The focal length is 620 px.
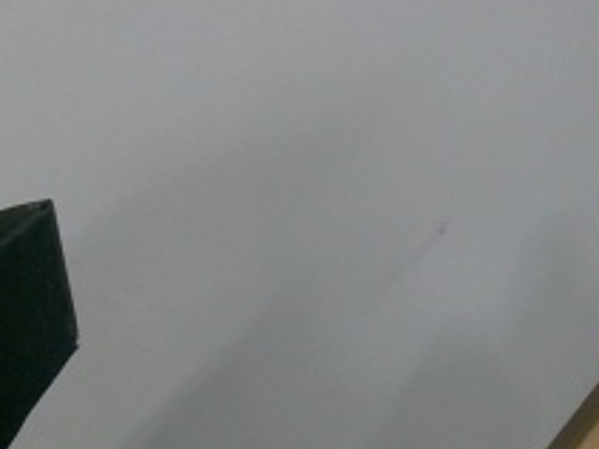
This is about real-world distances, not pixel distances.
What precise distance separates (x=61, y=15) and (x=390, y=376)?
0.467 feet

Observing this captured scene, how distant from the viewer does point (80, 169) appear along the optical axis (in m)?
0.157

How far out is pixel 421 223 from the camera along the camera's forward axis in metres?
0.140

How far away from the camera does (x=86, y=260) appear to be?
0.471ft

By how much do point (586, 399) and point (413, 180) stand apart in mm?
61

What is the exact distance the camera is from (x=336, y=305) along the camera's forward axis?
132 millimetres

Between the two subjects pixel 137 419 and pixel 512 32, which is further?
pixel 512 32

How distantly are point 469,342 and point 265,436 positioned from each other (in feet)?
0.149

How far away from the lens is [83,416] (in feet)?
0.409

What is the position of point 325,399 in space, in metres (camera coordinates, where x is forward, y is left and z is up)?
(0.122, -0.005, -0.035)

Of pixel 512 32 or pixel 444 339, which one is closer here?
pixel 444 339

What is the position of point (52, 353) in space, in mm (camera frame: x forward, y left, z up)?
(89, 35, -18)

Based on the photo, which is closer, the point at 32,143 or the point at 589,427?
the point at 589,427

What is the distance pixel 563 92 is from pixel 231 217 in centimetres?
9.0

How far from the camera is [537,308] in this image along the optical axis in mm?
127

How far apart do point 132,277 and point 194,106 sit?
50 millimetres

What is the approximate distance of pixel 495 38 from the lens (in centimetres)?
16.6

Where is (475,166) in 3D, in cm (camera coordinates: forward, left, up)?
(14.6, -4.2, 1.4)

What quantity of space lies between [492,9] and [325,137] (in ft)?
0.209

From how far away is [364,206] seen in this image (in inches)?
5.65

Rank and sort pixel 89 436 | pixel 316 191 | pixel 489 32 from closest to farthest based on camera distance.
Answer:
pixel 89 436 < pixel 316 191 < pixel 489 32

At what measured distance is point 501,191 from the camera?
142 mm

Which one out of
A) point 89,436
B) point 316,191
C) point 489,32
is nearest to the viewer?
point 89,436
